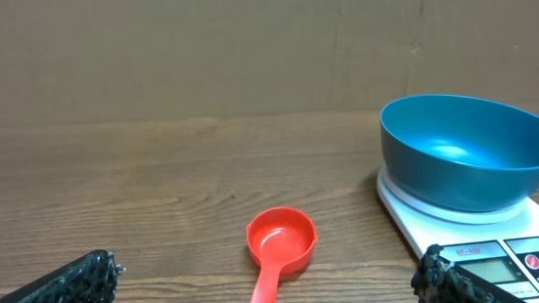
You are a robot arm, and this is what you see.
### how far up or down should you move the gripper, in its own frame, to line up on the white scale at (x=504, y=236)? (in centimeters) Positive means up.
-12.5

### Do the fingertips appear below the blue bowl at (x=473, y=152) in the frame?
Yes

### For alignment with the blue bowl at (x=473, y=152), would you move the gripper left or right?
right

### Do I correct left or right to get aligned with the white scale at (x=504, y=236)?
right

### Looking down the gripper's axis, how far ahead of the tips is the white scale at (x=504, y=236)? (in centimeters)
16.3

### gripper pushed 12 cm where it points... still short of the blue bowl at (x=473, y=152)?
Yes

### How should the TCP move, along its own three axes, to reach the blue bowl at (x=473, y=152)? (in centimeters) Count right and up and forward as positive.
(24.6, -9.2, 27.5)

